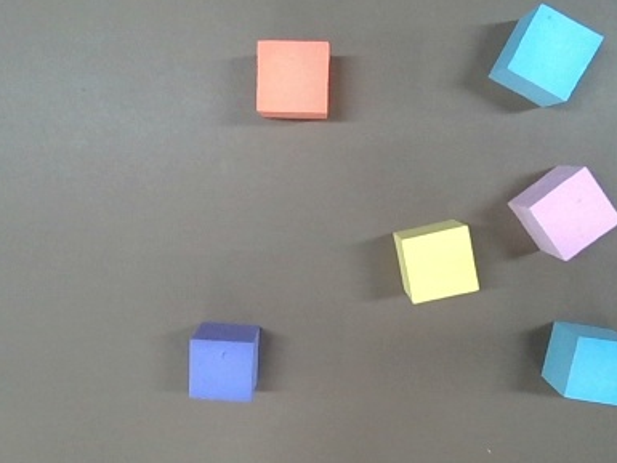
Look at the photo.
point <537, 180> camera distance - 0.615 m
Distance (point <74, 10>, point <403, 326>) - 0.444 m
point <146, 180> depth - 0.618 m
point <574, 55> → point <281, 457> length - 0.478 m
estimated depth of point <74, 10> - 0.602 m
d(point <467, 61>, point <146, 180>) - 0.330 m
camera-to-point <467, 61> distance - 0.605 m
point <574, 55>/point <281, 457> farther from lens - Point <281, 457>
